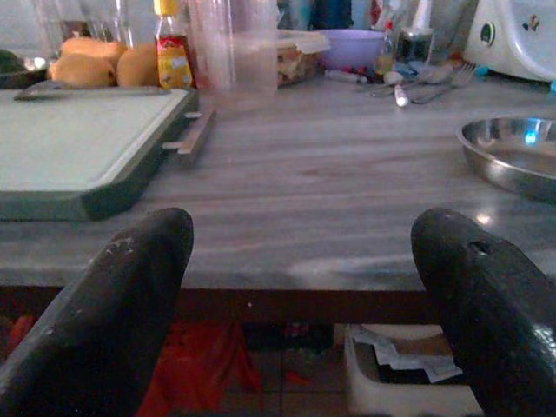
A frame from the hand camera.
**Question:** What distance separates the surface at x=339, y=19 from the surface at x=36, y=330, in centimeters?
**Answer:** 78 cm.

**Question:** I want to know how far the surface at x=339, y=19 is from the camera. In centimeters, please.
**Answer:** 71 cm.

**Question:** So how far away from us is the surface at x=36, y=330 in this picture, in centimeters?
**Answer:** 6 cm.

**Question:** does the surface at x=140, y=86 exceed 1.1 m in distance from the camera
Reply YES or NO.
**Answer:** NO.

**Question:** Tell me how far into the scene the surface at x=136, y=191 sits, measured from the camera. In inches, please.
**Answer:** 10 in.

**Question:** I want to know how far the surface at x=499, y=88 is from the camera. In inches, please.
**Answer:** 21 in.

